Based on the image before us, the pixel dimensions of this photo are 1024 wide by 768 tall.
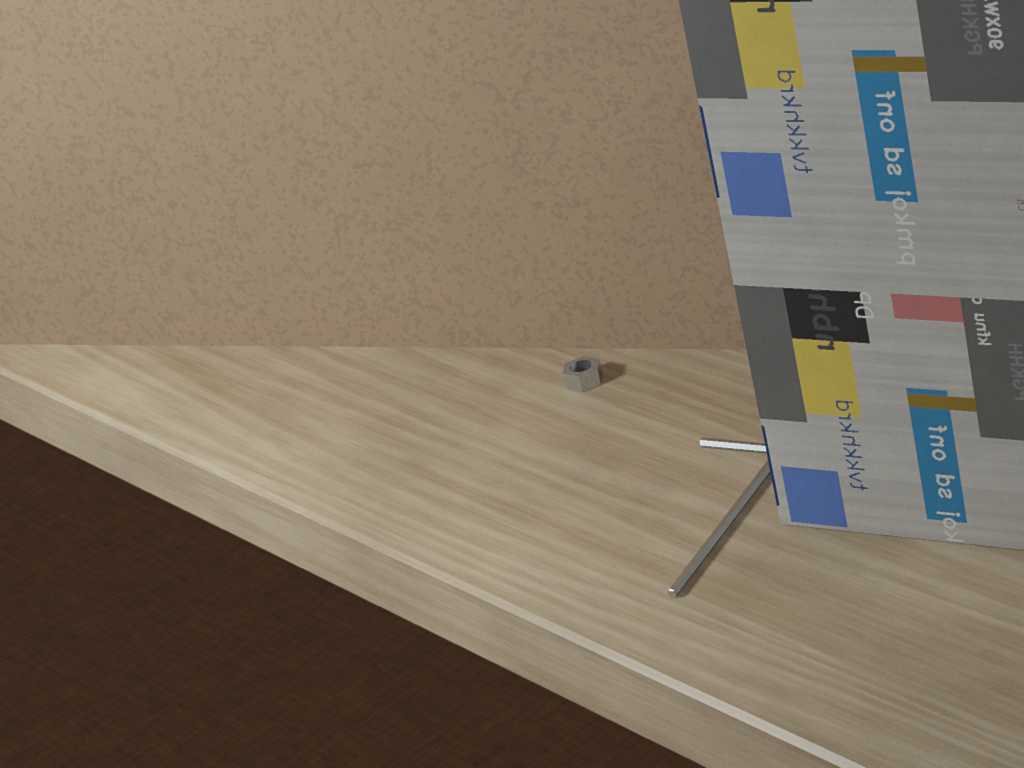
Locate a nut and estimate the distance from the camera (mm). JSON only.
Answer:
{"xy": [582, 374], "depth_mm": 903}

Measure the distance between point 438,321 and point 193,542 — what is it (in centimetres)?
174.2

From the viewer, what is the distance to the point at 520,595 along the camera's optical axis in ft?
2.621

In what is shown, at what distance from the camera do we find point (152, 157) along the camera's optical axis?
966 millimetres

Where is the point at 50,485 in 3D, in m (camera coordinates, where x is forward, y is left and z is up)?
(2.838, 0.518, -0.114)

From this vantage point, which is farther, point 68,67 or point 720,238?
point 68,67

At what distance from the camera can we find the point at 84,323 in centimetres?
102.4

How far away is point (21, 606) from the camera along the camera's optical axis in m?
2.620

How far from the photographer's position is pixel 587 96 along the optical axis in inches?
34.54

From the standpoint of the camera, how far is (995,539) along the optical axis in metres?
0.763

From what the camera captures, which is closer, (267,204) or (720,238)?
(720,238)

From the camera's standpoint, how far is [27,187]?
3.274 feet

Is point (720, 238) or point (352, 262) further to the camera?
point (352, 262)

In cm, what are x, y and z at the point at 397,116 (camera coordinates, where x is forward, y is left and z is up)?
(91.2, 4.1, 9.6)

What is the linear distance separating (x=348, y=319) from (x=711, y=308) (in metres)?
0.150

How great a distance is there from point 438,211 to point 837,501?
216 millimetres

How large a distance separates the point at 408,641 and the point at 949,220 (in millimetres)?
1734

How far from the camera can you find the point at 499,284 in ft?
3.065
